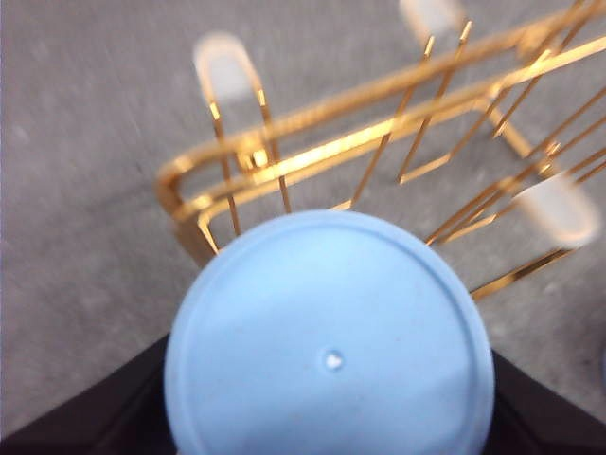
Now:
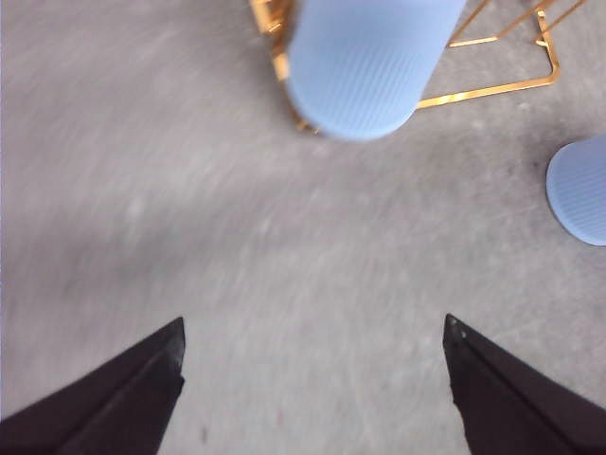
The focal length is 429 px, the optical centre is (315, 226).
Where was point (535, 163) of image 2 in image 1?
[586, 362]
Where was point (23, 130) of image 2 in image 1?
out of view
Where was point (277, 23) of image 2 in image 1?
hidden
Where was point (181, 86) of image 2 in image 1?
hidden
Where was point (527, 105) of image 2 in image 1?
[556, 285]
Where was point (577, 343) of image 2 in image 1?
out of view
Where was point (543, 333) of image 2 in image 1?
out of view
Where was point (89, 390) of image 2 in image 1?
on the gripper
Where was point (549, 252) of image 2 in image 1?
out of view
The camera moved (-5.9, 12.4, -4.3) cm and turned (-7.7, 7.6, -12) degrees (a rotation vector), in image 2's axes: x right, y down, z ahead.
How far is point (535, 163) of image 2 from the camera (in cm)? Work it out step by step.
Match in image 1: (586, 362)
Lens distortion: small
With the camera's turn undone = (586, 362) rotated by (7.7, -7.6, 12) degrees = (480, 336)
Disparity in y = 336 - 163 = 173 px
Pixels from centre = 336 - 226 = 110 px
Depth = (focal length * move down - pixels from centre * move ahead) / disparity = (429 * 12.4 - 110 * (-4.3)) / 173 = (5319.6 - (-473)) / 173 = 5792.6 / 173 = 33.5 cm
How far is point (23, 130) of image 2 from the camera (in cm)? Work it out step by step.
Match in image 1: out of view, so can't triangulate
Depth by eye ≈ 25.6 cm
